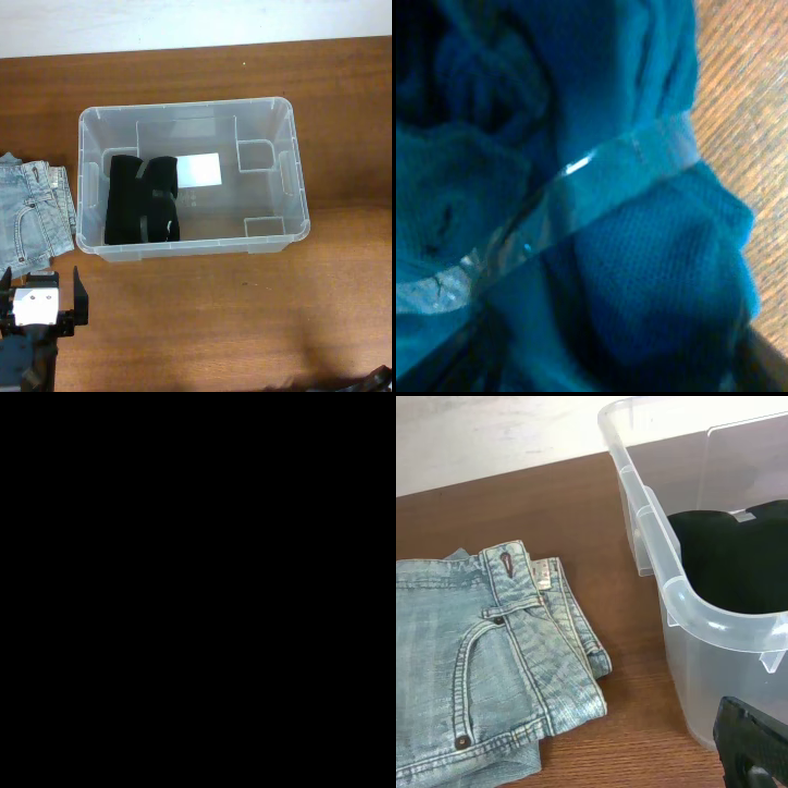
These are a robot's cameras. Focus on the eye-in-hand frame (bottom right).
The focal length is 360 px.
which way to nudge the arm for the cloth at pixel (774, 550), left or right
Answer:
Right.
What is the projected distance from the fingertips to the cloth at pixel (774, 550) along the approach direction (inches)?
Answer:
5.9 inches.
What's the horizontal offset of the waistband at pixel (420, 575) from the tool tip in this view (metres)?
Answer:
Left: 0.120 metres.
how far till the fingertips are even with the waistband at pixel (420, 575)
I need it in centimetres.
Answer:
24.0 centimetres.
